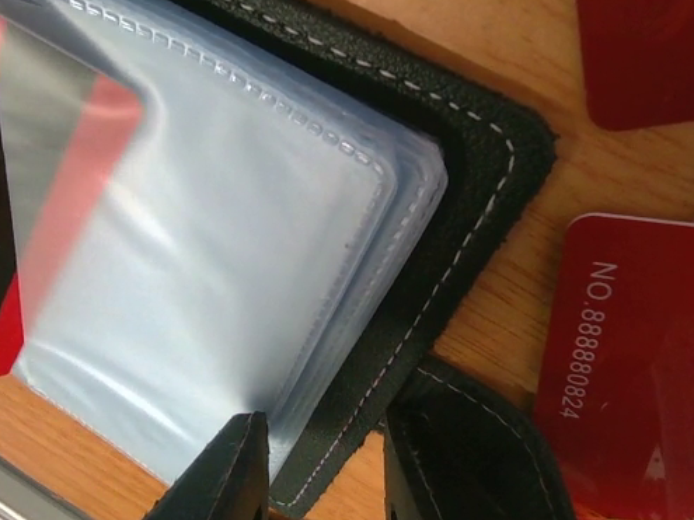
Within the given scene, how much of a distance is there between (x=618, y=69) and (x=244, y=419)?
70mm

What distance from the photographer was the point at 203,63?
6.3 centimetres

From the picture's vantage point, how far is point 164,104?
2.65 inches

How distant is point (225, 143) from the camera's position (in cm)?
6.7

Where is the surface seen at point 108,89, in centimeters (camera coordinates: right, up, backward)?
(-3.0, 2.2, -6.8)

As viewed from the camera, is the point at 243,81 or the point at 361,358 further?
the point at 361,358

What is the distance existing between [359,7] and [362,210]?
0.023 m

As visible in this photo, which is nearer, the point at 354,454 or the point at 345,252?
the point at 345,252

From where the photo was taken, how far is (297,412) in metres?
0.093

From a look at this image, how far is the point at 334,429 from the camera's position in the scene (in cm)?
9.6

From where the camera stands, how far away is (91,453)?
0.153 m

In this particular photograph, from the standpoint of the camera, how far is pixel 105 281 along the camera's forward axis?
8.9 centimetres

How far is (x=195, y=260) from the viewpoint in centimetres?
7.9

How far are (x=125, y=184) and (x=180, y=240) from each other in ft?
0.036

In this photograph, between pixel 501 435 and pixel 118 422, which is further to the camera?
pixel 118 422

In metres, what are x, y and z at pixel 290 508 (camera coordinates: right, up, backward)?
(-0.012, -0.054, -0.120)
